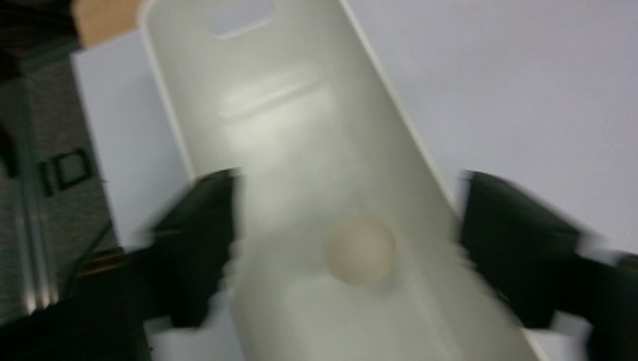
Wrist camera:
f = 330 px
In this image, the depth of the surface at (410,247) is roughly 21.2 centimeters.
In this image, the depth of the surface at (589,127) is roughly 22.7 centimeters.
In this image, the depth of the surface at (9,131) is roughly 106.5 centimeters.
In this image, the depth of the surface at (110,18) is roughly 31.8 centimeters.
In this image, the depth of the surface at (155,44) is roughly 16.7 centimeters.
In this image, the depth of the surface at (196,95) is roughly 21.4 centimeters.
